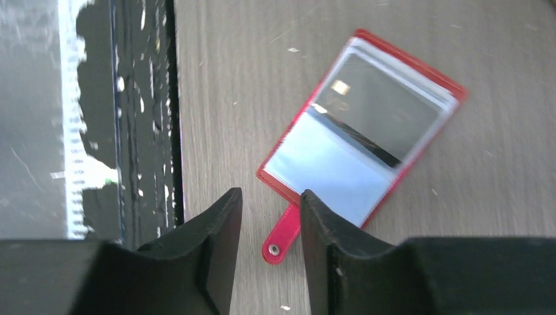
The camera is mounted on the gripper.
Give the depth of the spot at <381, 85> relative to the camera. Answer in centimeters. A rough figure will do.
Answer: 22 cm
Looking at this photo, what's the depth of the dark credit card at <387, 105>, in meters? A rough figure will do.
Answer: 0.22 m
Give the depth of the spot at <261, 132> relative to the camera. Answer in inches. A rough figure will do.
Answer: 10 in
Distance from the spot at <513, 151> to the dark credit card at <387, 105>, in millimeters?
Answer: 107 mm
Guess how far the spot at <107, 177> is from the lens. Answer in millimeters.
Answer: 291 mm
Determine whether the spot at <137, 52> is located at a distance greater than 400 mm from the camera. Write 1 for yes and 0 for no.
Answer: 0
